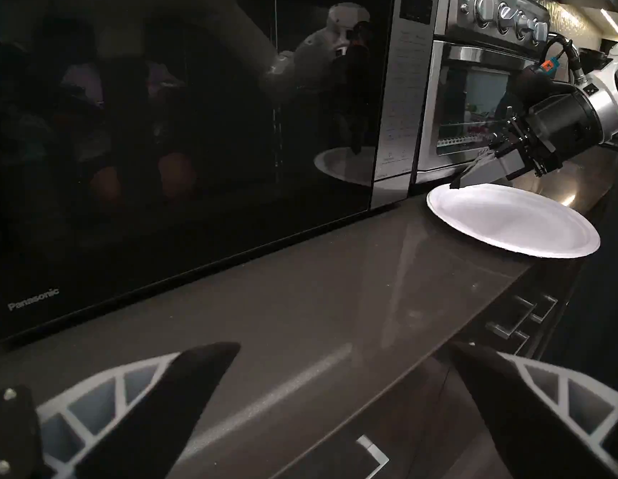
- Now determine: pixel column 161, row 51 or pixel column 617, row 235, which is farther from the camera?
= pixel column 617, row 235
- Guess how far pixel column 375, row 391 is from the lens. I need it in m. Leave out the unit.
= 0.239
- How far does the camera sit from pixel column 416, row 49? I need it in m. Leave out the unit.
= 0.408
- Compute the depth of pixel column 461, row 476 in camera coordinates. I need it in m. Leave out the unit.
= 0.902
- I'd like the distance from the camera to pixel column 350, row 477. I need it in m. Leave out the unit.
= 0.282
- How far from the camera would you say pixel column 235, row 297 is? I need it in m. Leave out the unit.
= 0.328
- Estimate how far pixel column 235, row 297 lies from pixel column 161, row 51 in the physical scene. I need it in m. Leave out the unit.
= 0.211
